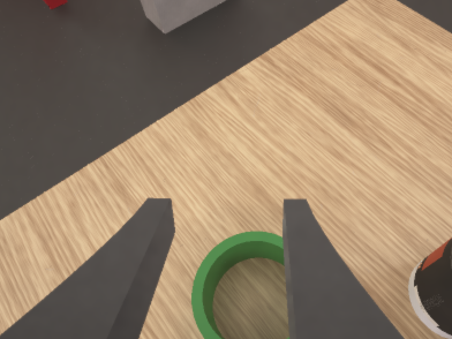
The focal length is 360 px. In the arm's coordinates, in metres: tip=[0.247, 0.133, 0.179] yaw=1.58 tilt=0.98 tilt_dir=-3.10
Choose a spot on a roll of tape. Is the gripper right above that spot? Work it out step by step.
Roll of tape: pixel (211, 279)
Where the gripper would land if lowered straight down: (260, 317)
Offset right in the picture ≈ -0.038 m
Offset up in the picture ≈ 0.023 m
Picture right, in the arm's axes = (cos(yaw), sin(yaw)) = (cos(1.58), sin(1.58)) = (-0.009, 1.000)
Picture up, in the arm's axes = (-sin(yaw), cos(yaw)) = (-1.000, -0.009)
Move = offset right · picture right + offset up · picture up = -0.038 · (-0.009, 1.000) + 0.023 · (-1.000, -0.009) = (-0.023, -0.038) m
Goal = tip + move = (0.247, 0.133) + (-0.023, -0.038) = (0.224, 0.095) m
Length of the move = √((-0.023)² + (-0.038)²) = 0.044 m
Lined up (within 0.02 m)? 0.044 ≥ 0.02, so no
